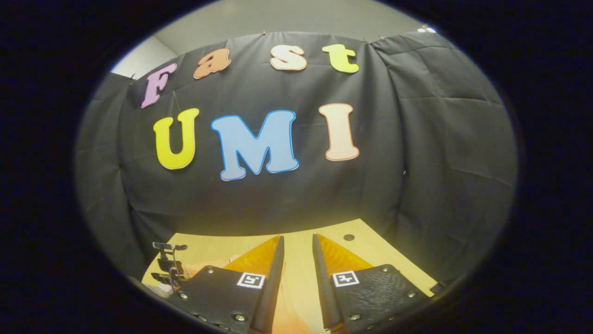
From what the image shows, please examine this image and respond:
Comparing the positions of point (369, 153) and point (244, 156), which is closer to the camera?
point (244, 156)

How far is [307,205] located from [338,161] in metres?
0.285

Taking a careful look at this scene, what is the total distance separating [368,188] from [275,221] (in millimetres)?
525

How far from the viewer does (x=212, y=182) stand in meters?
0.607

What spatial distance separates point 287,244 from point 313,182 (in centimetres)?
36.4

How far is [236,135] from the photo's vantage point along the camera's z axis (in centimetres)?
59.3

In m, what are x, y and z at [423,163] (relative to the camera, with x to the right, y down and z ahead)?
(0.633, -0.042, 0.538)

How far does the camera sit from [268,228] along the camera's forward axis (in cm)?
70.1

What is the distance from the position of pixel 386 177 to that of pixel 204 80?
3.812 feet

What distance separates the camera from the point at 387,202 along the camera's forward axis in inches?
28.22

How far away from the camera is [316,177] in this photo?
691 millimetres

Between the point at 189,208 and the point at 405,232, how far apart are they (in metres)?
1.194

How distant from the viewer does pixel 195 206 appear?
1.999 feet

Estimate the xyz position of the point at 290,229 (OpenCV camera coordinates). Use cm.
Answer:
(-3.5, 34.4, 72.3)

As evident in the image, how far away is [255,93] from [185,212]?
0.782 meters

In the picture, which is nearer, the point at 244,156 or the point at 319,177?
the point at 244,156

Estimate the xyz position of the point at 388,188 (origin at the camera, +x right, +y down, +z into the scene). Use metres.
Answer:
(0.510, 0.105, 0.704)

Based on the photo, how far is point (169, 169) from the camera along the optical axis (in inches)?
21.45

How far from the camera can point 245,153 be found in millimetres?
614

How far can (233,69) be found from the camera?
548 millimetres
